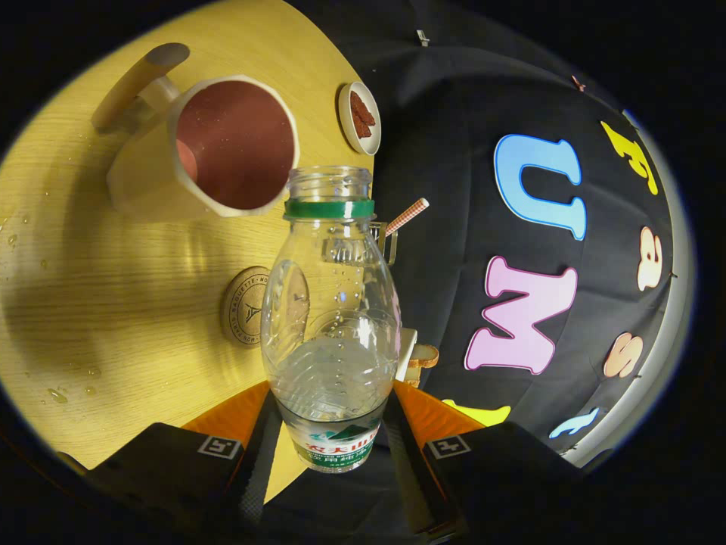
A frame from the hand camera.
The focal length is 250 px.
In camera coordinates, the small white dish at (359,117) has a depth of 42.6 centimeters.
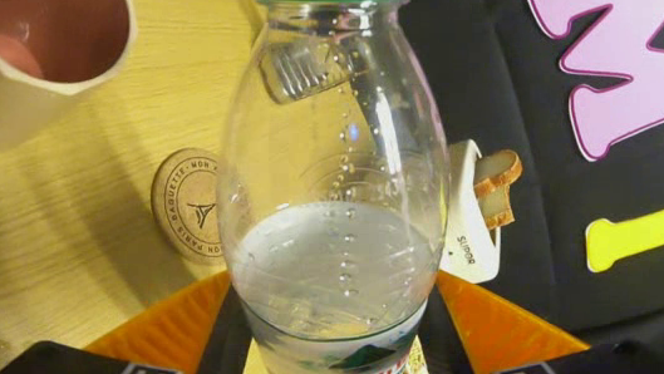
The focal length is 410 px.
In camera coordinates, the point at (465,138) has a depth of 65.0 centimeters.
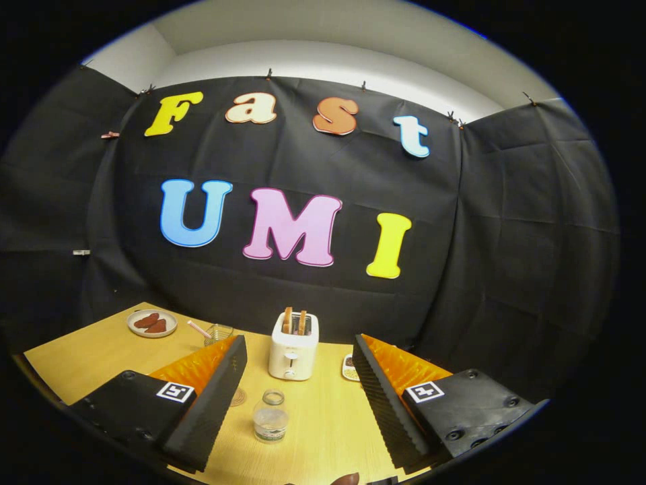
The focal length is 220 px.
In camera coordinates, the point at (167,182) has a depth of 74.2 centimeters.
